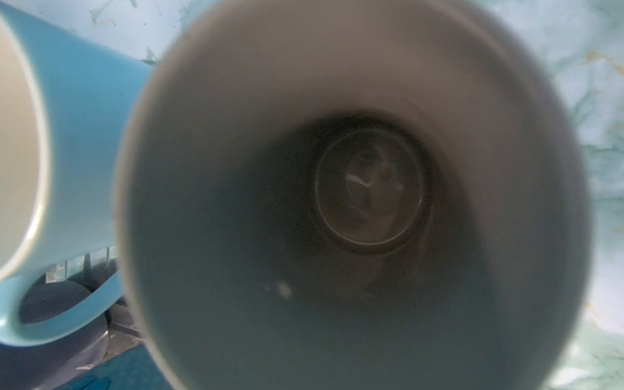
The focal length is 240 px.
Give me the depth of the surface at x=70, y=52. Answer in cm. The surface at x=70, y=52 sits 9 cm from the camera.
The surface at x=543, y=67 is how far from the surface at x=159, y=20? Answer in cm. The distance from the surface at x=159, y=20 to the surface at x=543, y=67 is 25 cm.
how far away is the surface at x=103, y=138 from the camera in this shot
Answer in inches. Measured from the camera, the surface at x=103, y=138 is 3 in away.
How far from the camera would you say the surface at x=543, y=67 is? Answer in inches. The camera is separated from the surface at x=543, y=67 by 4 in.
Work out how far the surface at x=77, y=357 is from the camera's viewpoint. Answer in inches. The estimated depth of the surface at x=77, y=357 from the camera is 8 in.
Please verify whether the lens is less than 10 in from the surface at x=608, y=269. yes
